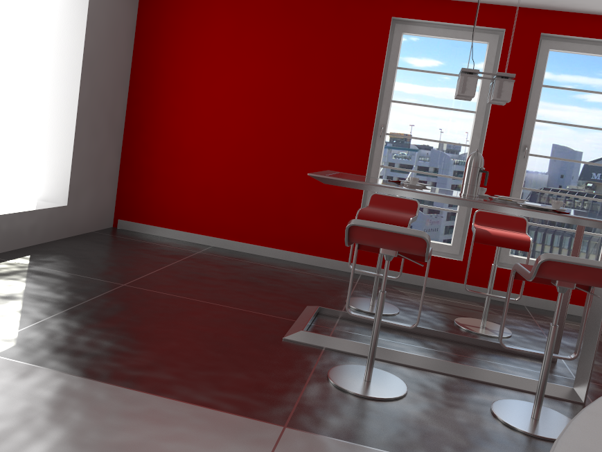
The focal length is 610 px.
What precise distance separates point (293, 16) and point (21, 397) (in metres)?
4.35

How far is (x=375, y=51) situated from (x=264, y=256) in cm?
221

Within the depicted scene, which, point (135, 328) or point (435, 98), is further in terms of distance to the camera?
point (435, 98)

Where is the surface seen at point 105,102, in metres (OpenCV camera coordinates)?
(-1.85, -1.16, 5.75)

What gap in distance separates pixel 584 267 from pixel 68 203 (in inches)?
169

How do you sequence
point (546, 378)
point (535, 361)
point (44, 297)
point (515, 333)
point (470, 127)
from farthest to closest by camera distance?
point (470, 127)
point (515, 333)
point (535, 361)
point (44, 297)
point (546, 378)

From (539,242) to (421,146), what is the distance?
1387 millimetres

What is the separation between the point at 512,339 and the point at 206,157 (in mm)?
3290

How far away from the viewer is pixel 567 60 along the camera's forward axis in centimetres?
546

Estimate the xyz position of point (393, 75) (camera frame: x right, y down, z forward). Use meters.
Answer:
(0.87, -1.41, 5.74)

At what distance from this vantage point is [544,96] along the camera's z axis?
5.53m

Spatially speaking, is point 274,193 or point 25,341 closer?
point 25,341

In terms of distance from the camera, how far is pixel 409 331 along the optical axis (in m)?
4.25

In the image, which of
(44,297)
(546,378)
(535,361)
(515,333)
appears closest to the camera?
(546,378)

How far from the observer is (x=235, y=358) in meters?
3.25

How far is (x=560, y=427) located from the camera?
301cm

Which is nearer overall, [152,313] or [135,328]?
[135,328]

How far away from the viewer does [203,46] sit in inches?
234

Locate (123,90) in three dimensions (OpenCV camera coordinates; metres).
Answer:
(-1.76, -1.35, 6.04)

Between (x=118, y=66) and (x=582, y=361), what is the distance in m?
4.70

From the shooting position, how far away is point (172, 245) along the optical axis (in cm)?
586

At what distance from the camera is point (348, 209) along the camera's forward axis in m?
5.85

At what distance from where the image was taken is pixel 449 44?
563cm
